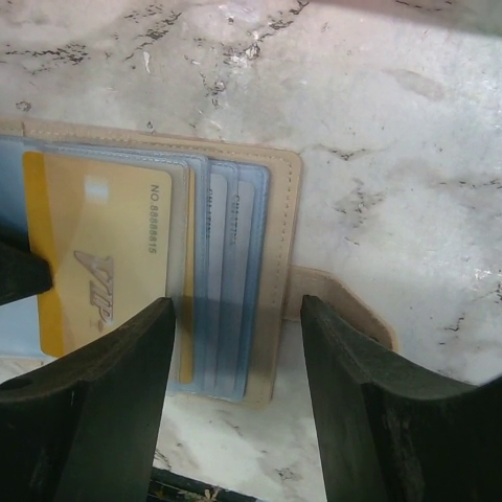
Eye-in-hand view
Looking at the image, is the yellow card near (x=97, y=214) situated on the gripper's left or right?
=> left
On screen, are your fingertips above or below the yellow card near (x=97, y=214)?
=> below
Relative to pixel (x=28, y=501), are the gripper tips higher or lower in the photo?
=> higher
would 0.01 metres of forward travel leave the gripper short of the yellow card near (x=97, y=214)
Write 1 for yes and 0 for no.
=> 1
